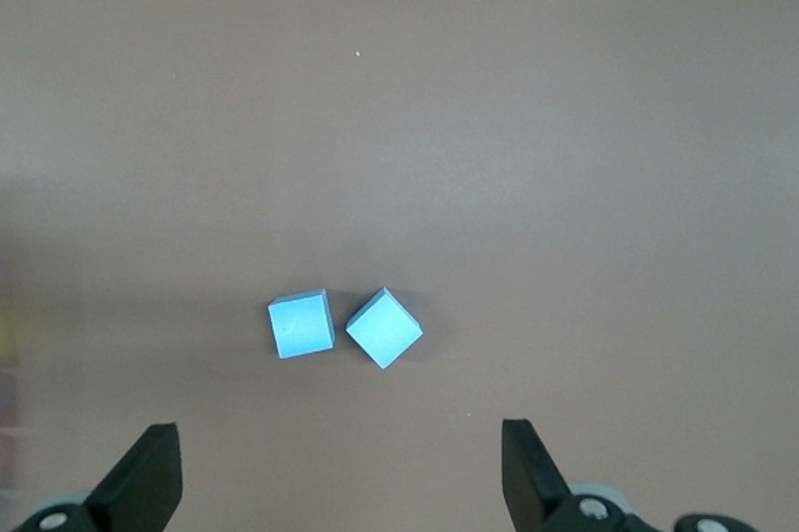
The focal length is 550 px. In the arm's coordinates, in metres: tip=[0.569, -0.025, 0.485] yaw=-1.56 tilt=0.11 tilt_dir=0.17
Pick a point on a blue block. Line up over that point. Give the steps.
Blue block: pixel (381, 328)
Going straight down, the gripper lands at: (372, 279)
Error right in the image ~ 0.010 m
Error up in the image ~ -0.049 m
Image right, in the arm's axes = (cos(yaw), sin(yaw)) = (cos(-1.56), sin(-1.56)) = (0.011, -1.000)
Image up, in the arm's axes = (-sin(yaw), cos(yaw)) = (1.000, 0.011)
Move = error right * image right + error up * image up = 0.010 * (0.011, -1.000) + (-0.049) * (1.000, 0.011) = (-0.049, -0.011) m
Target = tip + move = (0.569, -0.025) + (-0.049, -0.011) = (0.520, -0.036) m
Distance to move = sqrt((-0.049)**2 + (-0.011)**2) = 0.050 m
Lined up before moving (within 0.02 m)? 0.050 >= 0.02, so no
